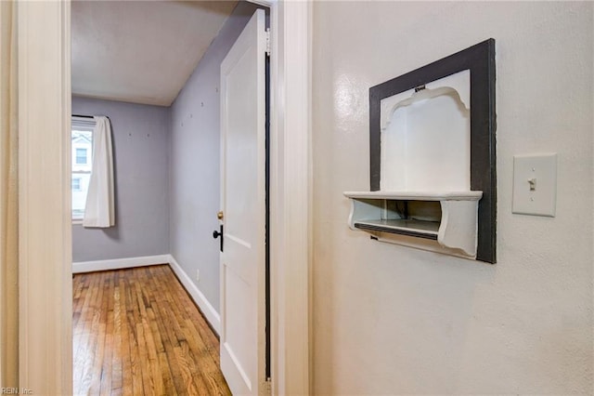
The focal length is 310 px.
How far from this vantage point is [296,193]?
4.12ft

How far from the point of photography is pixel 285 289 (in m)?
1.25

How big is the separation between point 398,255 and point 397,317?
180 mm

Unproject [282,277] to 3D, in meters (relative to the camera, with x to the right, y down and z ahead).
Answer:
(-0.06, 0.32, 1.26)

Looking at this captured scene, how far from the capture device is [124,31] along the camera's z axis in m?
2.50

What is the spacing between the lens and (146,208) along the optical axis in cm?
481

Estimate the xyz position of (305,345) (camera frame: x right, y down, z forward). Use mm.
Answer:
(37, 610, 1287)

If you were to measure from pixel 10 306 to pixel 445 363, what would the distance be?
116 centimetres

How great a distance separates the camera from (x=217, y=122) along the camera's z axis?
269 cm

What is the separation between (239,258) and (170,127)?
377 centimetres

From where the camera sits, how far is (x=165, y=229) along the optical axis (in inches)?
194

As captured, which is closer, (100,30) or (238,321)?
(238,321)

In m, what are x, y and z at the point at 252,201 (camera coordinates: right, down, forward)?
(-0.22, 0.02, 1.52)

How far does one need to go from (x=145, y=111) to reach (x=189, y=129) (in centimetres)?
159

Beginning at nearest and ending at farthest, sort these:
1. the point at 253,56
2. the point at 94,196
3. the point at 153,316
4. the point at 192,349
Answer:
the point at 253,56 → the point at 192,349 → the point at 153,316 → the point at 94,196

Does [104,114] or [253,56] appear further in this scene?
[104,114]

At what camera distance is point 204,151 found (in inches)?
120

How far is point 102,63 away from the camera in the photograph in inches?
125

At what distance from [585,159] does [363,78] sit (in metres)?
0.65

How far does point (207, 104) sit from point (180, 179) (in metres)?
1.55

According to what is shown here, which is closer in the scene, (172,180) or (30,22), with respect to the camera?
(30,22)

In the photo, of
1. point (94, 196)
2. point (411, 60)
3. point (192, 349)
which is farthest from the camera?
point (94, 196)

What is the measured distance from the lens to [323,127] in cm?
121
